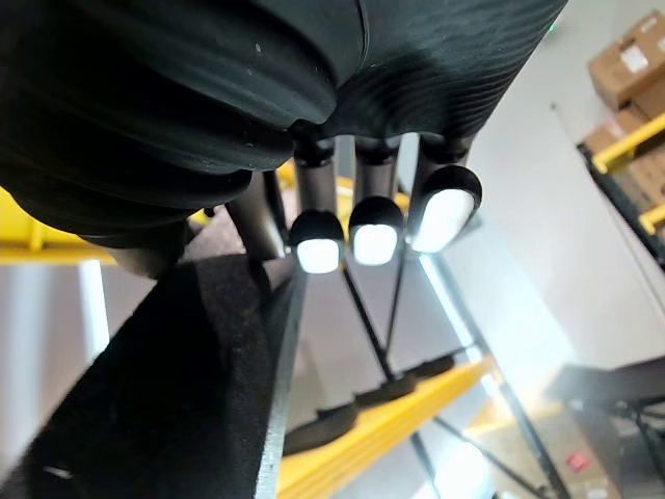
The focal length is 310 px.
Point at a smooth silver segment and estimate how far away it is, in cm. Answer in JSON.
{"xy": [317, 191], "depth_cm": 11.9}
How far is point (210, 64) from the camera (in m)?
0.05
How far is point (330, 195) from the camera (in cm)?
12.3
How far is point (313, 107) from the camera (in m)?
0.07
